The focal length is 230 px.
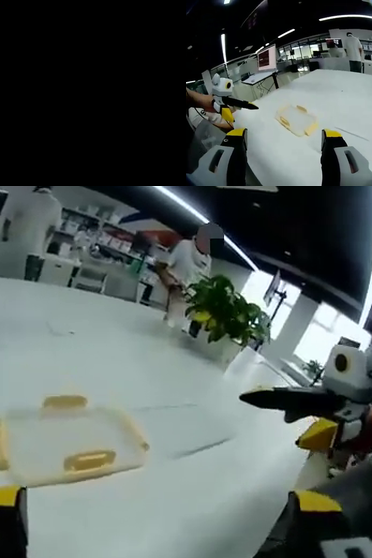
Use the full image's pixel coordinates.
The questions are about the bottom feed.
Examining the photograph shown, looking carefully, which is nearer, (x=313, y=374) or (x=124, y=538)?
(x=124, y=538)

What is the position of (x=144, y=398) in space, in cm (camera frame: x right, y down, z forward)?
(-7.9, 4.9, 42.4)

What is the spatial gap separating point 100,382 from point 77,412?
10.5cm

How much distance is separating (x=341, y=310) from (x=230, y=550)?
6.368 metres

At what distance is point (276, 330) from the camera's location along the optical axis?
5782mm

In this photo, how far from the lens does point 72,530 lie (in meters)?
0.150

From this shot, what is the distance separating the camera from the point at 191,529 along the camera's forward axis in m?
0.216

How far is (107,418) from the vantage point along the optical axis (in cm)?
31.9

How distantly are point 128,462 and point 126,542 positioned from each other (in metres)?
0.109

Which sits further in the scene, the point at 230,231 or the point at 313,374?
the point at 230,231

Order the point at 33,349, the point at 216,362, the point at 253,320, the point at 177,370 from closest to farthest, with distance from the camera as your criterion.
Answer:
the point at 33,349 → the point at 177,370 → the point at 253,320 → the point at 216,362

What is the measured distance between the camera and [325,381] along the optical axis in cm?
27.7

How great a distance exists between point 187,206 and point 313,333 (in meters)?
4.318

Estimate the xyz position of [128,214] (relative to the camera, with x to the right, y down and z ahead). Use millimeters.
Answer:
(-1375, -4288, 4897)

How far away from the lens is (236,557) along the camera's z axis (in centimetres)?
20.0

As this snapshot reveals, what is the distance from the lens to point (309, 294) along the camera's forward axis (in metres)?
5.293

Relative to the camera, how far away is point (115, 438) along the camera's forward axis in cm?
28.9

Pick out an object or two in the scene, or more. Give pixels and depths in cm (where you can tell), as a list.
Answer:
- clear plastic food container [64, 440]
- potted green plant [227, 314]: 85.1 cm
